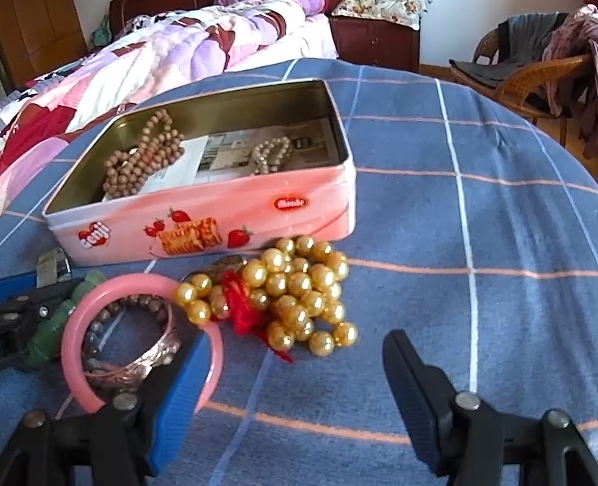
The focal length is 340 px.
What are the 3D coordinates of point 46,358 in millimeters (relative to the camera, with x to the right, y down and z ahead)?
(-129, 58, 126)

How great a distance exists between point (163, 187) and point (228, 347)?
0.504 feet

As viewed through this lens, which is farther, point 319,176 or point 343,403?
point 319,176

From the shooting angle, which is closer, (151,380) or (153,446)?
(153,446)

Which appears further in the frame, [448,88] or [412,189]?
[448,88]

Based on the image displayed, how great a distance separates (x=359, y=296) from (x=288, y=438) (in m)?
0.075

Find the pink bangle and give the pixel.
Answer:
[87, 316]

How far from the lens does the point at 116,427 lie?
59 millimetres

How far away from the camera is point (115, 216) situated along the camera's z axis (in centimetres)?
16.6

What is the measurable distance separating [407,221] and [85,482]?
219 mm

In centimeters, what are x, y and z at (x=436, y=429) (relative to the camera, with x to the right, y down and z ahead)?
(3.3, 4.4, 6.5)

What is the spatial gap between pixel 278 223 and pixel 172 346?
82mm

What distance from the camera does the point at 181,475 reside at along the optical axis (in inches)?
4.00

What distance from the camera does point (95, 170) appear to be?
231 mm

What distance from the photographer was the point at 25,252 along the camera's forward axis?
20.6 centimetres

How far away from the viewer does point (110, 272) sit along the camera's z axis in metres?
0.187

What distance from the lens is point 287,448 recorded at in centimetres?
11.0

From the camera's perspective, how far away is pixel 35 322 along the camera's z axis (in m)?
0.122
